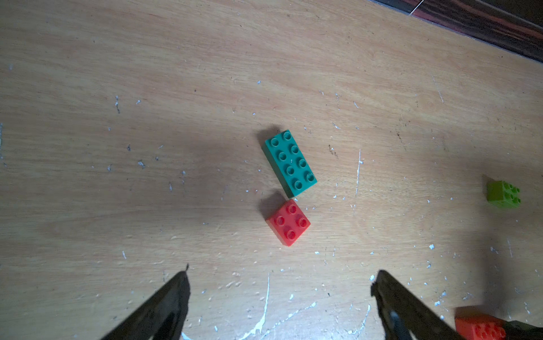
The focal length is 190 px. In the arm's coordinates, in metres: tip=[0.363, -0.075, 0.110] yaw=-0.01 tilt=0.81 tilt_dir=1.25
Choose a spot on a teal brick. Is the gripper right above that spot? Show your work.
Teal brick: pixel (291, 168)
Where the gripper would land: (245, 255)
Error right in the picture: about 0.042 m
Error up in the picture: about 0.082 m
Picture right, in the arm's axes = (cos(yaw), sin(yaw)) = (cos(-0.01), sin(-0.01)) = (1.000, -0.010)
Picture up, in the arm's axes = (-sin(yaw), cos(yaw)) = (0.010, 1.000)
Move = error right * picture right + error up * picture up = 0.042 * (1.000, -0.010) + 0.082 * (0.010, 1.000) = (0.043, 0.082) m
New position = tip + move = (0.363, -0.075) + (0.043, 0.082) = (0.406, 0.007) m
Distance to move = sqrt(0.043^2 + 0.082^2) = 0.093 m
Lined up (within 0.02 m)? 0.093 >= 0.02, so no
